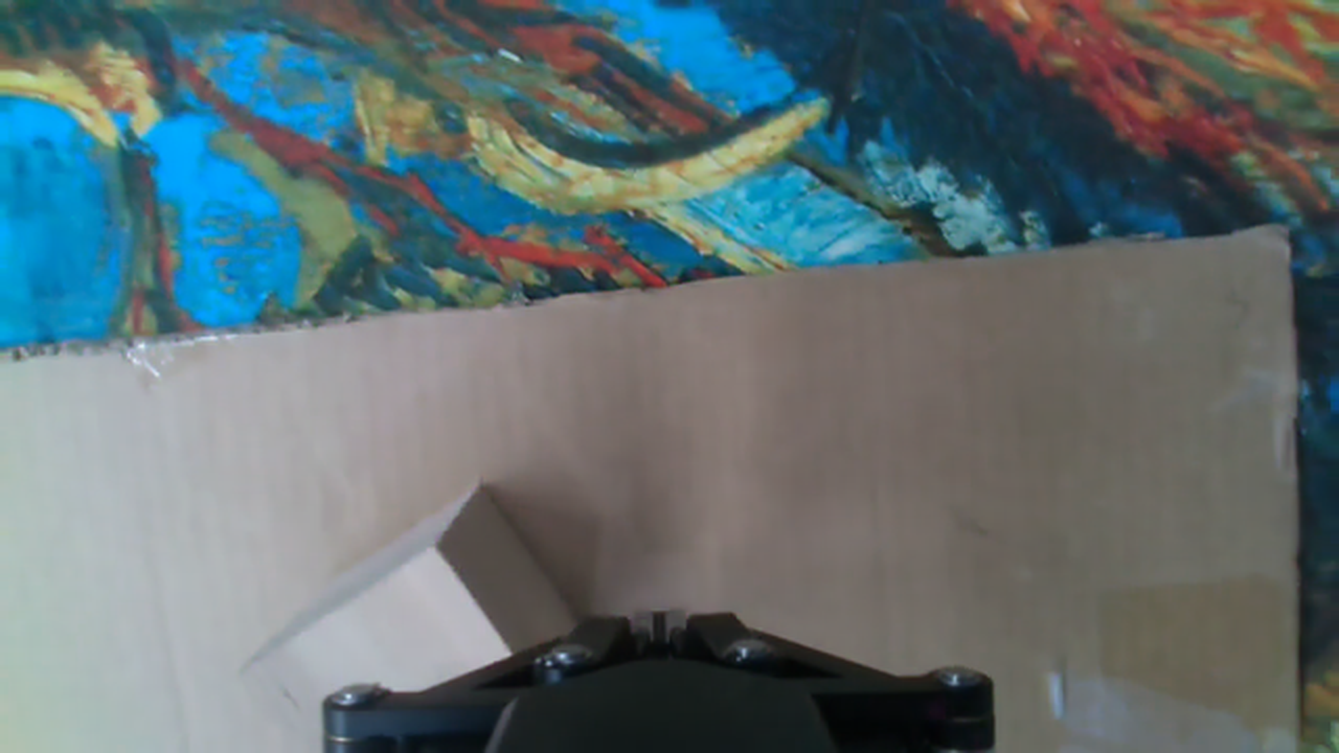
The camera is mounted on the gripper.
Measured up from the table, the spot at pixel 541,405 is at 0.0 cm.
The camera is 28.6 cm above the table.
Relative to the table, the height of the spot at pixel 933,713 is 17.6 cm.
